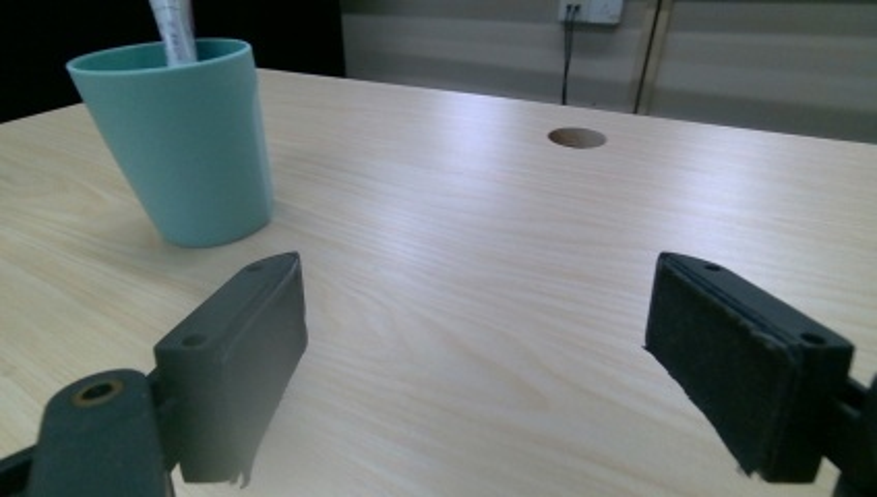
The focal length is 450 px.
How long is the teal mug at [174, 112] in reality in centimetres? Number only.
11.8
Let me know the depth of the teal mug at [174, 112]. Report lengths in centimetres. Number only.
20.9
